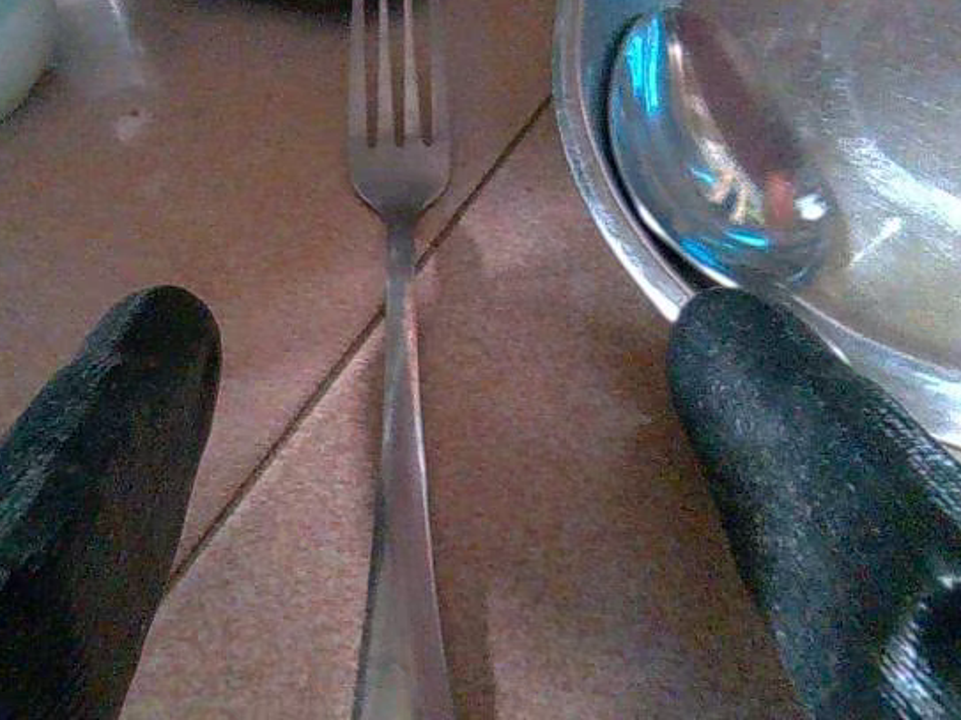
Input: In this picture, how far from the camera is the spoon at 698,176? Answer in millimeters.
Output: 122 millimeters.
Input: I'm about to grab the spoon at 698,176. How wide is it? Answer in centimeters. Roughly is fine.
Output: 3 centimeters.
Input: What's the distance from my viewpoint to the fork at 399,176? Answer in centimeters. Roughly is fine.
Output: 16 centimeters.
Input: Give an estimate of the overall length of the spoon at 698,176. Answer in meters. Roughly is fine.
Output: 0.05 meters.
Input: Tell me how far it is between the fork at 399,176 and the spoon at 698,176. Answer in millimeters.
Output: 62 millimeters.
